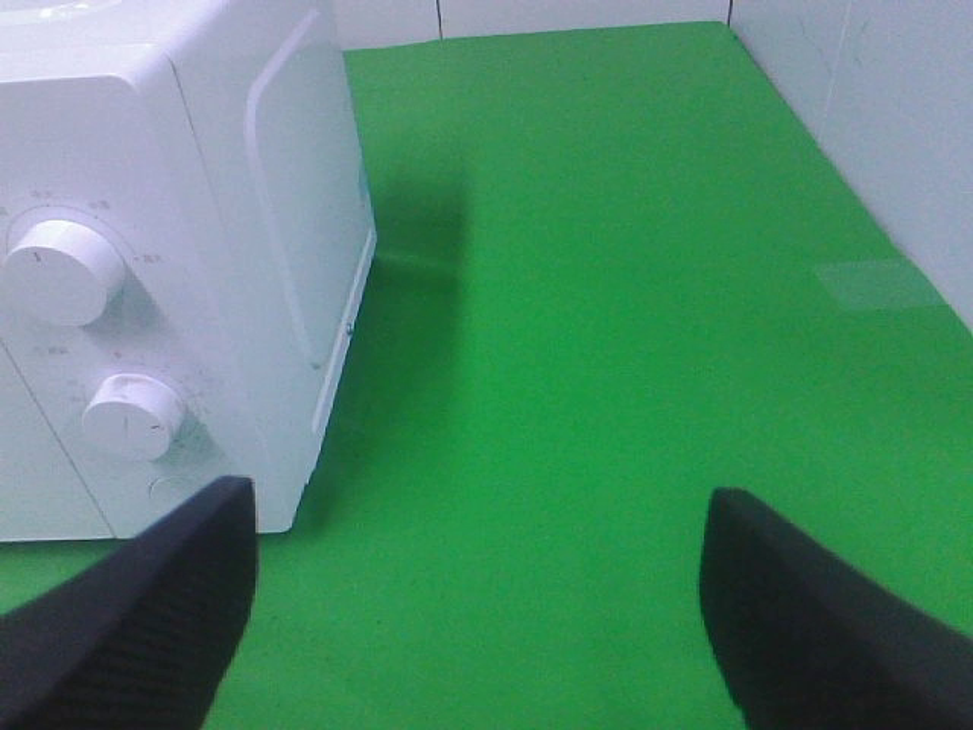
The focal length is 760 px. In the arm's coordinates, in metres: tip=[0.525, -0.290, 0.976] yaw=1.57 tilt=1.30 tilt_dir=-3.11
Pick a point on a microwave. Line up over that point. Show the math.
Microwave: pixel (187, 224)
Going straight down, the gripper lands: below the picture
Gap right in the picture: about -0.108 m
Gap up in the picture: about 0.168 m
Picture right, in the arm's axes = (cos(yaw), sin(yaw)) = (cos(1.57), sin(1.57)) = (0.001, 1.000)
Picture up, in the arm's axes = (-sin(yaw), cos(yaw)) = (-1.000, 0.001)
Move = gap right * picture right + gap up * picture up = -0.108 * (0.001, 1.000) + 0.168 * (-1.000, 0.001) = (-0.168, -0.108) m
Goal = tip + move = (0.525, -0.290) + (-0.168, -0.108) = (0.357, -0.398) m
Length of the move = sqrt((-0.168)^2 + (-0.108)^2) = 0.200 m
Lined up before the move (within 0.02 m)? 0.200 >= 0.02, so no
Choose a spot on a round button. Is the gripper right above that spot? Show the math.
Round button: pixel (63, 269)
Going straight down, the gripper lands: below the picture
Gap right in the picture: about -0.149 m
Gap up in the picture: about 0.152 m
Picture right, in the arm's axes = (cos(yaw), sin(yaw)) = (cos(1.57), sin(1.57)) = (0.001, 1.000)
Picture up, in the arm's axes = (-sin(yaw), cos(yaw)) = (-1.000, 0.001)
Move = gap right * picture right + gap up * picture up = -0.149 * (0.001, 1.000) + 0.152 * (-1.000, 0.001) = (-0.152, -0.149) m
Goal = tip + move = (0.525, -0.290) + (-0.152, -0.149) = (0.373, -0.439) m
Length of the move = sqrt((-0.152)^2 + (-0.149)^2) = 0.213 m
Lined up (within 0.02 m)? 0.213 >= 0.02, so no
